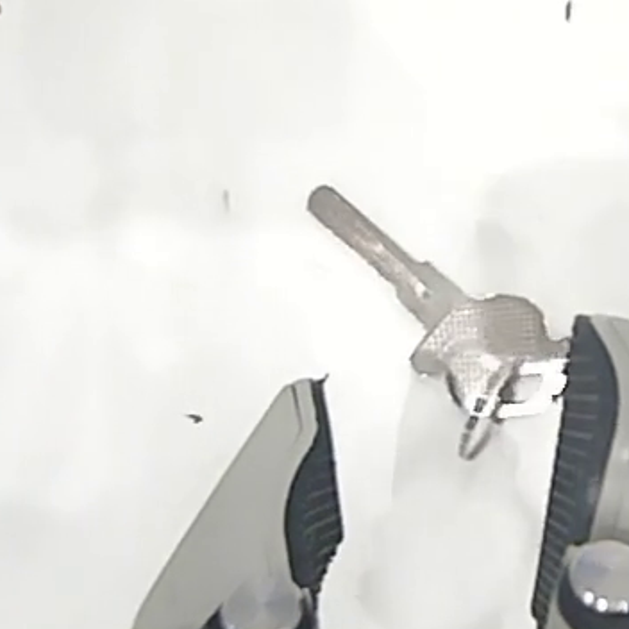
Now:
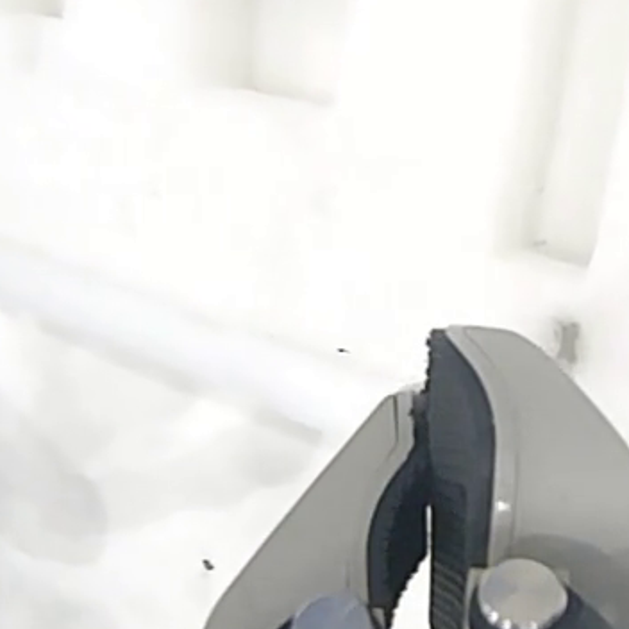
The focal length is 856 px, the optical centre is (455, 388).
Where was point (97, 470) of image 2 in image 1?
out of view
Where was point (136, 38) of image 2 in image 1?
out of view
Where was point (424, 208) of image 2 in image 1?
out of view
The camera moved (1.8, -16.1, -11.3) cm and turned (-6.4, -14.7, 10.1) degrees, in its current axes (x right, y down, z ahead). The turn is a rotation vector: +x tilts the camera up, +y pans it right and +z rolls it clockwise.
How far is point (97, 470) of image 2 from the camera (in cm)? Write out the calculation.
Same point in image 1: out of view, so can't triangulate
Depth ≈ 33.9 cm
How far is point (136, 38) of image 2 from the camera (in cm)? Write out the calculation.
Same point in image 1: out of view, so can't triangulate
Depth ≈ 22.8 cm
